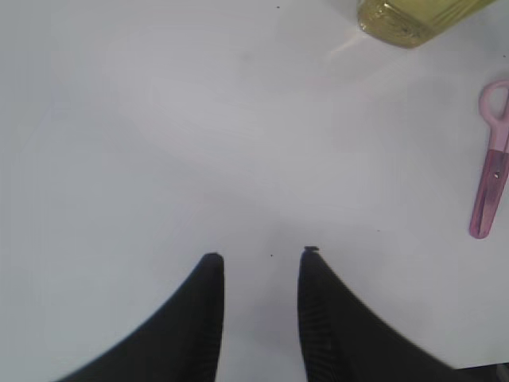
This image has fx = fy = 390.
What horizontal-and-vertical displacement aligns the gripper with the yellow-liquid bottle @ column 409, row 14?
A) 3.9 inches to the right, then 3.1 inches down
B) 3.9 inches to the left, then 3.1 inches up
C) 3.9 inches to the right, then 3.1 inches up
D) 3.9 inches to the left, then 3.1 inches down
C
